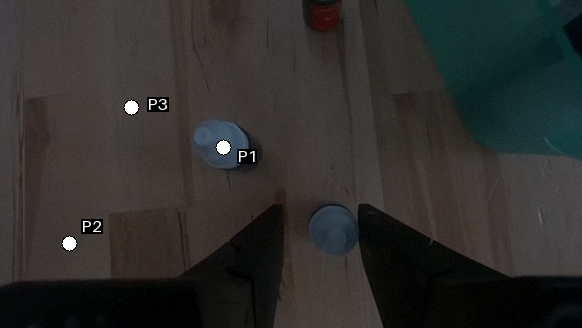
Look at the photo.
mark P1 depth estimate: 10.1 centimeters
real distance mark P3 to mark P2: 7.4 centimeters
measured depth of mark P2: 14.6 centimeters
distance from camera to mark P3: 14.9 centimeters
